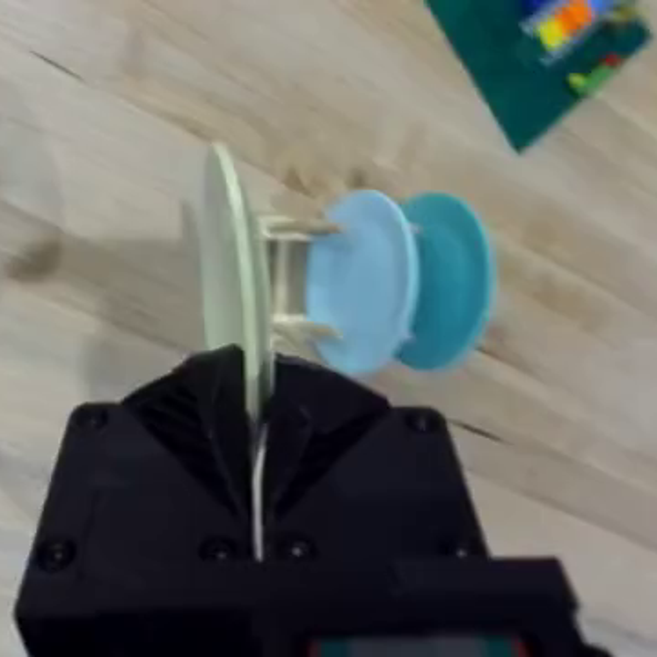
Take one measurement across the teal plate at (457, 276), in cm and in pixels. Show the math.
Physical size ≈ 10.6 cm
Edges: (443, 368), (449, 195)
Size in the image = √((449 - 443)² + (368 - 195)²) = 173 px
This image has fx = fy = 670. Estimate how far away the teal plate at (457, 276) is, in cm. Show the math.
Distance from the camera = focal length × physical size / size in the image = 670 × 10.6 / 173 = 41.1 cm
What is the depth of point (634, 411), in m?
0.575
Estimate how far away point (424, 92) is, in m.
0.488
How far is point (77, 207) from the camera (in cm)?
42.2
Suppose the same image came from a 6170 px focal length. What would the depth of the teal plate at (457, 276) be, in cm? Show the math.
Distance from the camera = focal length × physical size / size in the image = 6170 × 10.6 / 173 = 378.0 cm
